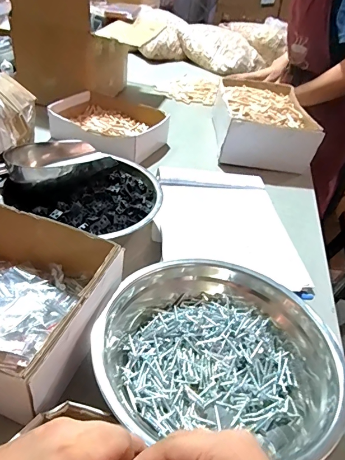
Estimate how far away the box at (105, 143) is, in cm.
83.9
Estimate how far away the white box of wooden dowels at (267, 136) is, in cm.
85.7
